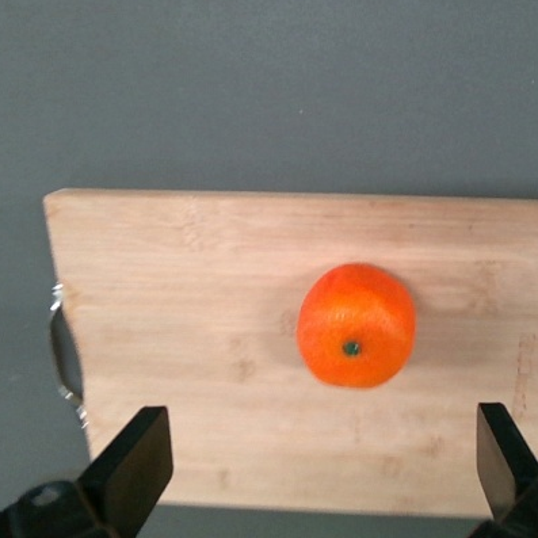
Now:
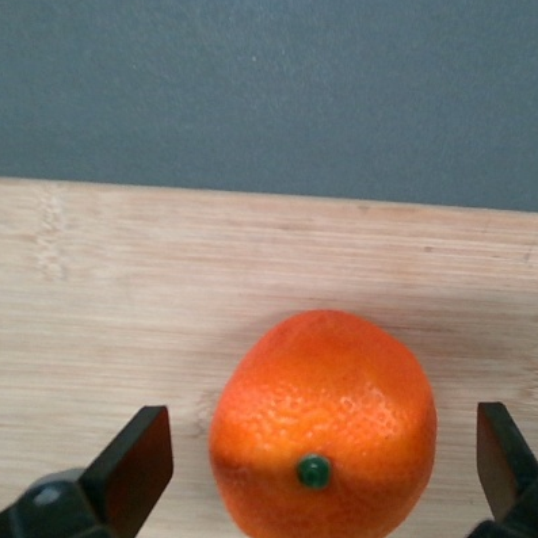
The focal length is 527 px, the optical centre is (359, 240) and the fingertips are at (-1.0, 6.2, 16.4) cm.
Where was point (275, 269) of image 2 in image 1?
[322, 240]
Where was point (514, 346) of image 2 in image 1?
[464, 278]
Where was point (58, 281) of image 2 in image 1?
[198, 251]
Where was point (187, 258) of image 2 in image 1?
[271, 236]
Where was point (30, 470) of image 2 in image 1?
[190, 356]
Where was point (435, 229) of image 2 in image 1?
[415, 214]
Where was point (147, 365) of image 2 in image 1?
[251, 296]
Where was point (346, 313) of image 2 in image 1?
[364, 264]
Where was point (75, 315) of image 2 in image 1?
[208, 270]
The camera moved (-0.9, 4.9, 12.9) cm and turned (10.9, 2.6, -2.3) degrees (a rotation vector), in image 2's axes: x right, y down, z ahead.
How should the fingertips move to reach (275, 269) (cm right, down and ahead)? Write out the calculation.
Match in image 1: (322, 240)
Lens distortion: small
Without the rotation = (322, 240) rotated by (-10.9, -2.6, 2.3) degrees = (295, 340)
Parallax in y = 340 − 269 = 71 px
Pixels from centre = 340 − 240 = 100 px
Depth = (focal length × move down − pixels from centre × move ahead) ÷ parallax = (527 × 4.9 − 100 × 12.9) ÷ 71 = (2582.3 − 1290) ÷ 71 = 1292.3 ÷ 71 = 18.2 cm
Right of the camera = (x − centre x) × depth ÷ focal length = (275 − 359) × 18.2 ÷ 527 = -2.9 cm
Down from the camera = (y − centre y) × depth ÷ focal length = (269 − 240) × 18.2 ÷ 527 = 1.0 cm
From the fingertips = (right, down, depth) − fingertips = (-2.9, 1.0, 18.2) − (-1.0, 6.2, 16.4) = (-1.9, -5.2, 1.8) cm
Between the fingers? no
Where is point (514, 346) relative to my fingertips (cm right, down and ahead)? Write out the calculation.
Match in image 1: (464, 278)
Lens distortion: small
Without the rotation = (464, 278) rotated by (-10.9, -2.6, 2.3) degrees = (439, 385)
Parallax in x = 439 − 514 = -75 px
Pixels from centre = 439 − 359 = 80 px
Depth = (focal length × move right − pixels from centre × move ahead) ÷ parallax = (527 × (-0.9) − 80 × 12.9) ÷ (-75) = (-474.3 − 1032) ÷ (-75) = -1506.3 ÷ (-75) = 20.1 cm
Right of the camera = (x − centre x) × depth ÷ focal length = (514 − 359) × 20.1 ÷ 527 = 5.9 cm
Down from the camera = (y − centre y) × depth ÷ focal length = (346 − 240) × 20.1 ÷ 527 = 4.0 cm
From the fingertips = (right, down, depth) − fingertips = (5.9, 4.0, 20.1) − (-1.0, 6.2, 16.4) = (6.9, -2.2, 3.7) cm
Between the fingers? no
